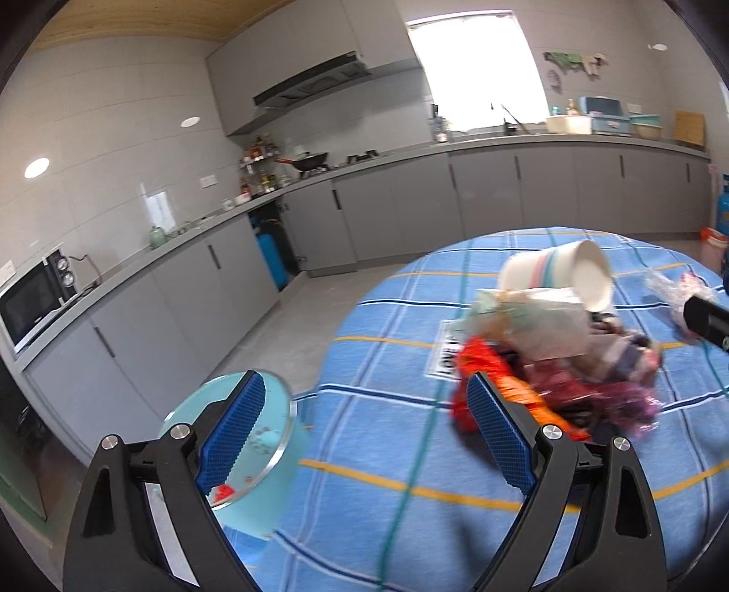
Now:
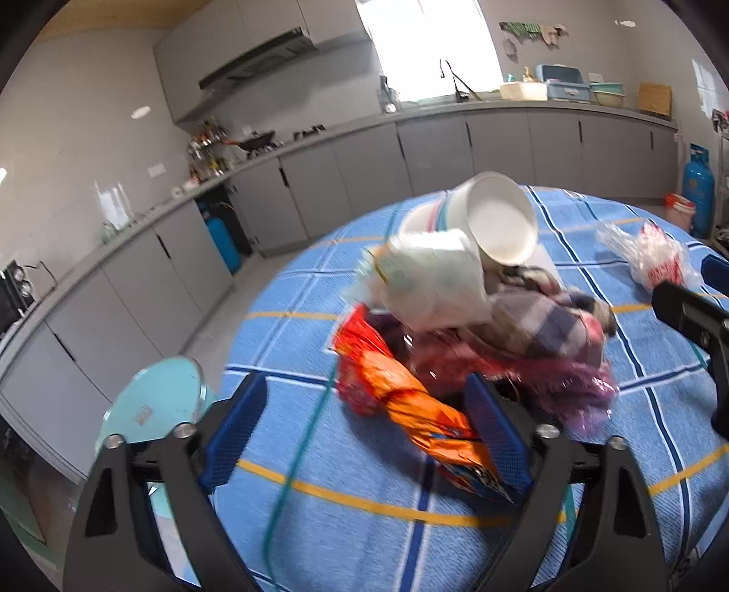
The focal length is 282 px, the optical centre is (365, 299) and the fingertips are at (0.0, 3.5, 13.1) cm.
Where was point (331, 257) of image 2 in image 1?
[415, 288]
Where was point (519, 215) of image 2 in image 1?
[601, 272]
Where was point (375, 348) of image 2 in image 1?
[507, 372]
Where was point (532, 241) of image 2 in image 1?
[609, 293]
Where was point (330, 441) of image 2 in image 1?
[444, 452]
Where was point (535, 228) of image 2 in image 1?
[610, 282]
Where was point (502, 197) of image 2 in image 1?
[591, 259]
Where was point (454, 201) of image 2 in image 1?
[559, 261]
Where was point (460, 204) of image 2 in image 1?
[565, 264]
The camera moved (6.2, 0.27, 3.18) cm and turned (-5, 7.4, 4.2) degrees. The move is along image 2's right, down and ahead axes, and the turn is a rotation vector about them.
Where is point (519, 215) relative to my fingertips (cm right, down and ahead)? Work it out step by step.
Same point in image 1: (601, 272)
Lens distortion: too large to triangulate
Depth ≈ 13.8 cm
Right of the camera ≈ 8.8 cm
Down from the camera ≈ -4.8 cm
Offset = (right, down, depth) - fingertips = (8.8, -4.8, 13.8) - (0.0, 3.5, 13.1) = (8.8, -8.3, 0.7) cm
Between the fingers? no
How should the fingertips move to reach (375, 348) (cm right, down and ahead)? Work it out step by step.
Same point in image 1: (507, 372)
Lens distortion: too large to triangulate
Depth ≈ 13.7 cm
Right of the camera = (x - centre x) * depth / focal length = (375 - 365) * 13.7 / 282 = 0.5 cm
Down from the camera = (y - centre y) * depth / focal length = (348 - 299) * 13.7 / 282 = 2.4 cm
Offset = (right, down, depth) - fingertips = (0.5, 2.4, 13.7) - (0.0, 3.5, 13.1) = (0.5, -1.1, 0.6) cm
Between the fingers? maybe
